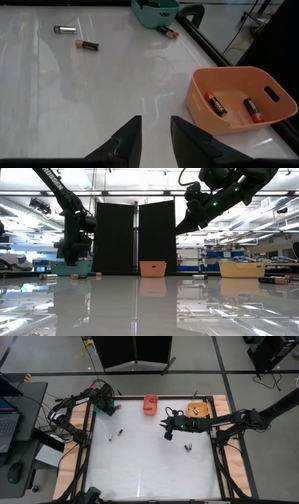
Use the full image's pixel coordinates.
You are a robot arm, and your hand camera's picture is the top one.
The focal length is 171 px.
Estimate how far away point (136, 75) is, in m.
0.33
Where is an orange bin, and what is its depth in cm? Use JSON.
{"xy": [240, 100], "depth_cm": 32.0}
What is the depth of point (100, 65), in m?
0.34
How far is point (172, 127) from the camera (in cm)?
9.8
